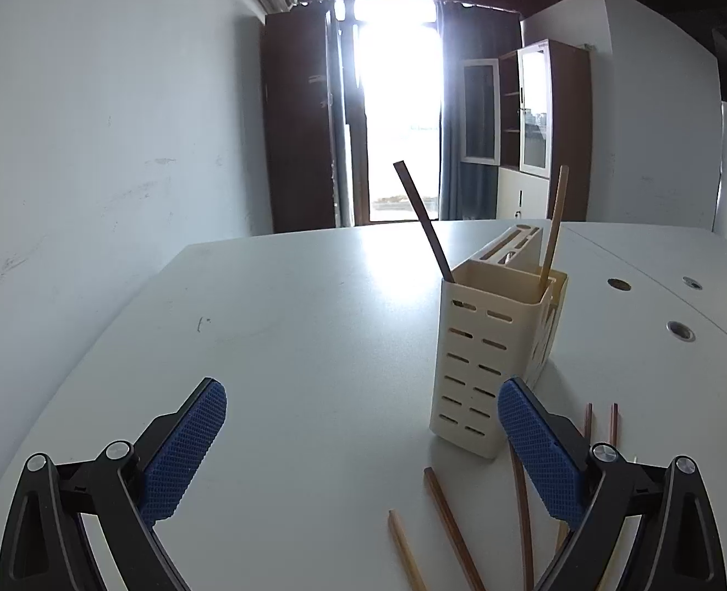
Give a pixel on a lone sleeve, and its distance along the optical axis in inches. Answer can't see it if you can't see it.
can't see it

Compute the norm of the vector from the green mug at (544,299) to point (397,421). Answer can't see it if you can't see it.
can't see it

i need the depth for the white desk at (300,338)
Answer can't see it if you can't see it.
Estimated at 20.2 inches.

